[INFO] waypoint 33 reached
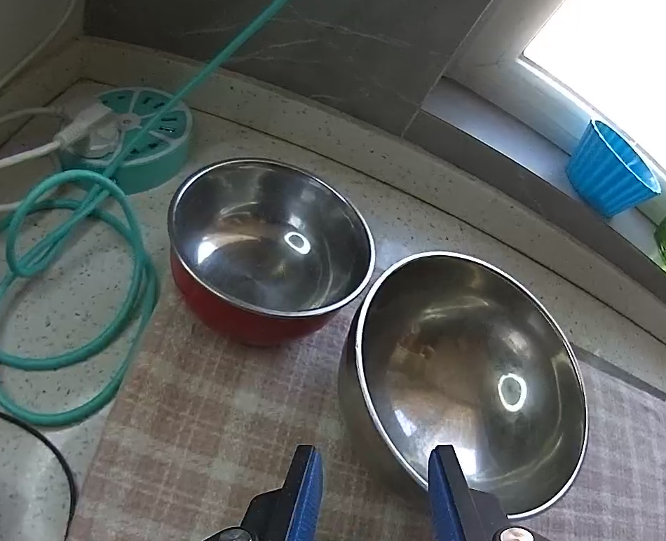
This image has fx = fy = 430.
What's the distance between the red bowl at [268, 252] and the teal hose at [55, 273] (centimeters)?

Approximately 15.3 cm

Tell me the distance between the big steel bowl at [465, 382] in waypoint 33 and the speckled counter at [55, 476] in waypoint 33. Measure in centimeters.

Approximately 24.1 cm

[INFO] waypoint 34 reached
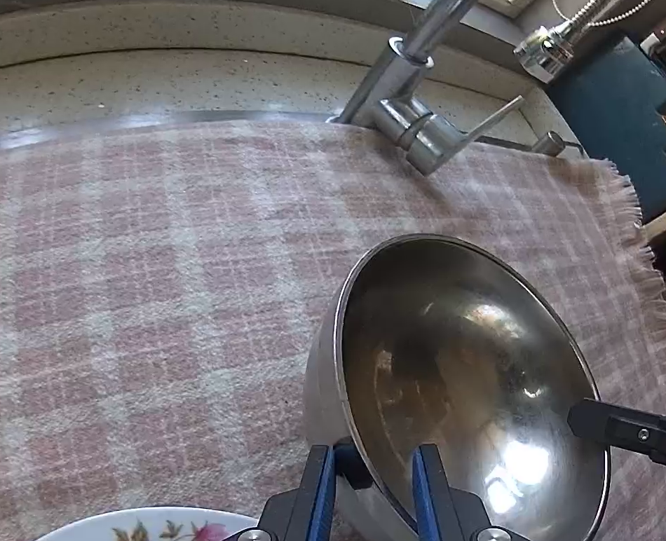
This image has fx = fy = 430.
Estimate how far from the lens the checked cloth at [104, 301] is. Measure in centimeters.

Approximately 18.1 cm

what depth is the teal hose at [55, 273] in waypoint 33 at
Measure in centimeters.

Approximately 25.3 cm

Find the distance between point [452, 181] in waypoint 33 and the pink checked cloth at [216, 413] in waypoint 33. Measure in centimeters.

Approximately 30.9 cm

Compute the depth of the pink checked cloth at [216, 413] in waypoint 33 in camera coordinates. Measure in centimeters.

Approximately 20.8 cm

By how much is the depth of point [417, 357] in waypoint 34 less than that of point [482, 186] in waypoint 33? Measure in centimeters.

22.9 cm

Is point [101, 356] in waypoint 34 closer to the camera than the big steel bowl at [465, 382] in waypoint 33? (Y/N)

Y

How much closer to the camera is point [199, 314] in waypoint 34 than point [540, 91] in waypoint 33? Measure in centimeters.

23.2 cm

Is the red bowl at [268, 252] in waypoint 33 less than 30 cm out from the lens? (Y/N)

Y

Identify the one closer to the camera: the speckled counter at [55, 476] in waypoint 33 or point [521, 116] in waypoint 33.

The speckled counter at [55, 476] in waypoint 33

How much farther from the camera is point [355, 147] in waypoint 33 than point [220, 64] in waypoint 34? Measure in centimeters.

5.3 cm

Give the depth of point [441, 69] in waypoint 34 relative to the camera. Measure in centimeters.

Approximately 47.4 cm

